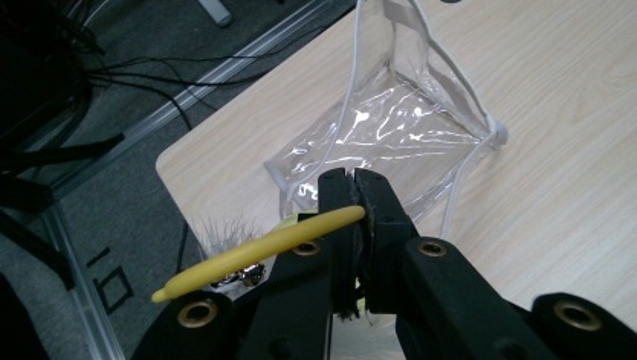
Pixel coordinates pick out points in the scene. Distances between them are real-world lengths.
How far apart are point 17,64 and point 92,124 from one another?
29.4cm

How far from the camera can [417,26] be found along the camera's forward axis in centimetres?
32.3

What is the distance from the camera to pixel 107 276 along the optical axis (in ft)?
3.788

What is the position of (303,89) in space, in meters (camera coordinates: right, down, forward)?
(-0.024, -0.143, 0.522)

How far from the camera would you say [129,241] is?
1.181m

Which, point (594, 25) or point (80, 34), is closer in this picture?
point (594, 25)

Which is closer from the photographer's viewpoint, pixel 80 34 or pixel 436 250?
pixel 436 250

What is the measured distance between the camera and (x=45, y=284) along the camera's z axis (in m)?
1.184

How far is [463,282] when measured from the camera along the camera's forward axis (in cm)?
6.2

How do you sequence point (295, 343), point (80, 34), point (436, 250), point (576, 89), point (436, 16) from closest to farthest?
point (295, 343), point (436, 250), point (576, 89), point (436, 16), point (80, 34)

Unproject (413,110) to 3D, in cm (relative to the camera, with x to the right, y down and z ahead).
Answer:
(13.7, -10.1, 47.9)

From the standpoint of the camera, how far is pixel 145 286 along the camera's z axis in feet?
3.682

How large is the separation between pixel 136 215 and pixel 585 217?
128.0 cm

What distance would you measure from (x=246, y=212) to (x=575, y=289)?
0.421 metres

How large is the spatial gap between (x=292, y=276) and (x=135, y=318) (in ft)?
4.174

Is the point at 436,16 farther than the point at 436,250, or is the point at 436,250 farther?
the point at 436,16

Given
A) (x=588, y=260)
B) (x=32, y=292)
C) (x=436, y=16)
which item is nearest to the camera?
(x=588, y=260)

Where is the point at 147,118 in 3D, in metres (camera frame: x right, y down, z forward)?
(-0.688, -0.249, 1.335)

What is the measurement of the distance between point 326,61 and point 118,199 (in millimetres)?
1074

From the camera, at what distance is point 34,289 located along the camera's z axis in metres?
1.186

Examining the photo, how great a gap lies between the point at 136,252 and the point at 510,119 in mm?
1199

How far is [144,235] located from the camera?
3.868 feet

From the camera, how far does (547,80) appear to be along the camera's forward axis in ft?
1.518
